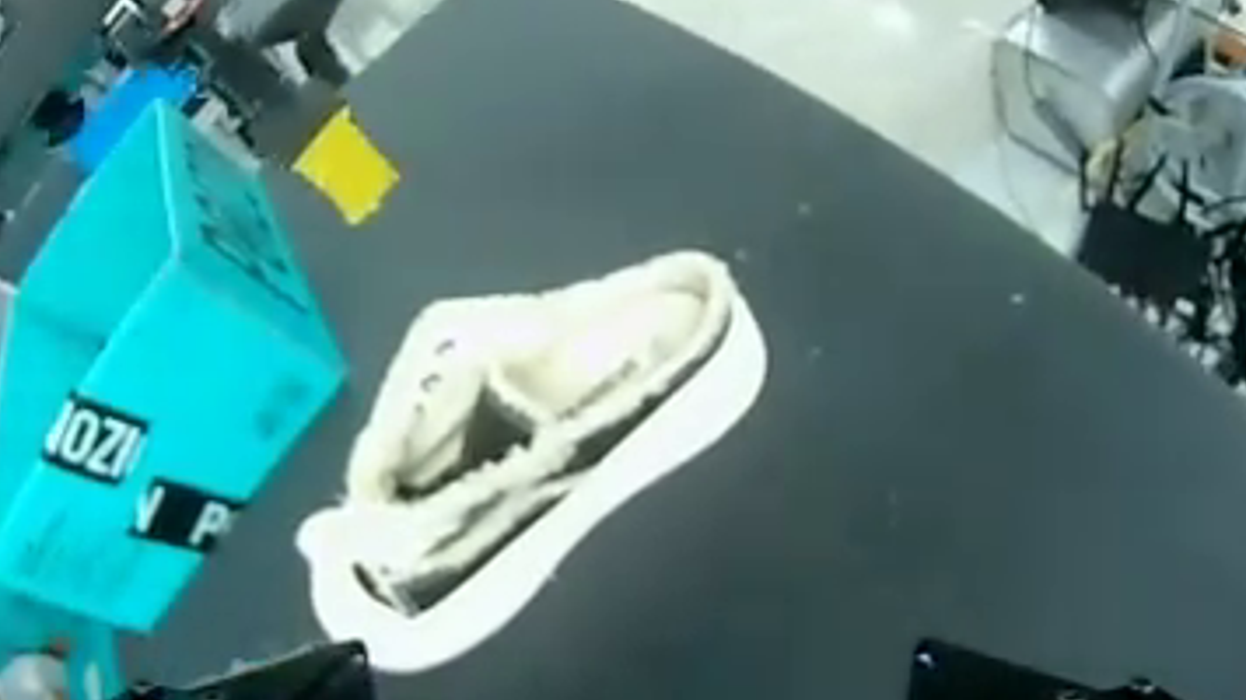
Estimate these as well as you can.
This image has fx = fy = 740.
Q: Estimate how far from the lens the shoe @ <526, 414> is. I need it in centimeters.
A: 30.4 centimeters
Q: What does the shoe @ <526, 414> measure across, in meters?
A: 0.125 meters
